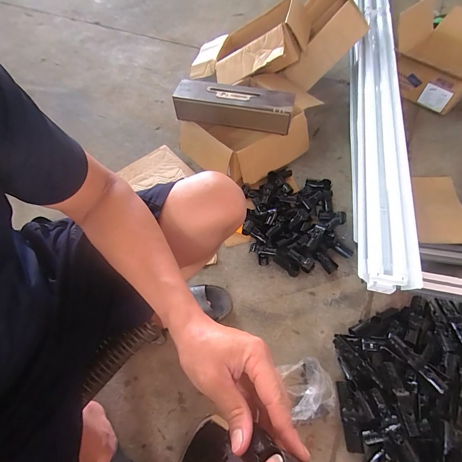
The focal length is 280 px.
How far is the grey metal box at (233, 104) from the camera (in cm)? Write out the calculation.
Endpoints: (172, 96), (293, 113)
Real span: about 38.8 cm
Span in pixels = sqrt((293 - 172)^2 + (113 - 96)^2) = 122 px
Depth = focal length * real span / span in pixels = 280 * 38.8 / 122 = 89.0 cm
